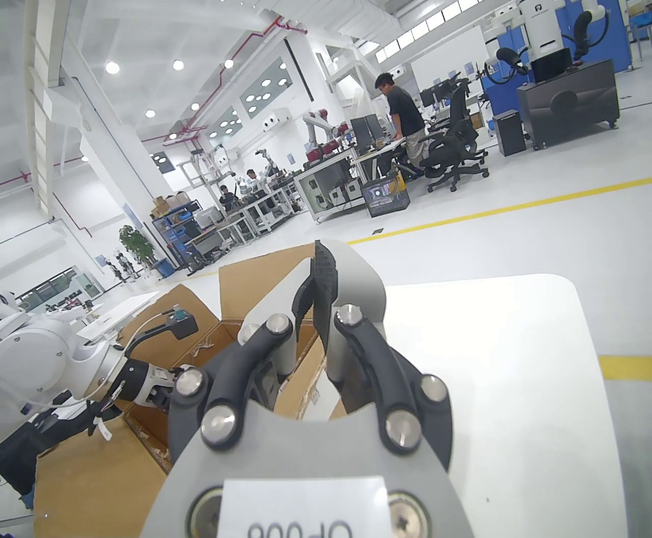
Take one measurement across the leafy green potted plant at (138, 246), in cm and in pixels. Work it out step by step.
True span: about 88.7 cm
Edges: (122, 227), (153, 263)
Apparent span = sqrt((153 - 122)^2 + (263 - 227)^2) = 48 px
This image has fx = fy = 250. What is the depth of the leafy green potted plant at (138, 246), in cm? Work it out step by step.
Depth = focal length * true span / apparent span = 250 * 88.7 / 48 = 462.0 cm
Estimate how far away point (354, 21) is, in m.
4.422
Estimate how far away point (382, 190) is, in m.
2.949
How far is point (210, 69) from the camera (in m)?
5.044
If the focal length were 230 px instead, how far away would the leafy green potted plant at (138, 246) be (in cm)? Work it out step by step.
Depth = focal length * true span / apparent span = 230 * 88.7 / 48 = 425.0 cm
